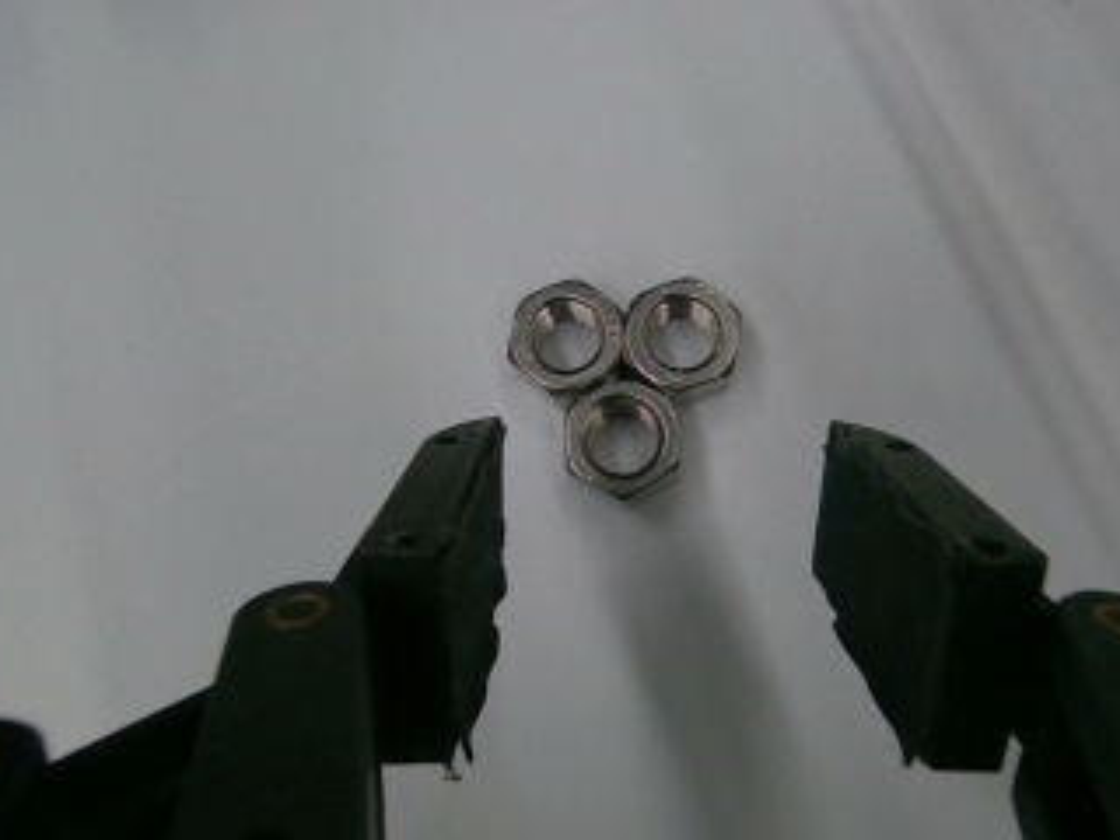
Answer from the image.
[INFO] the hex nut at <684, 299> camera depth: 154 mm
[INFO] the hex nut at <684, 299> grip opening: 22 mm
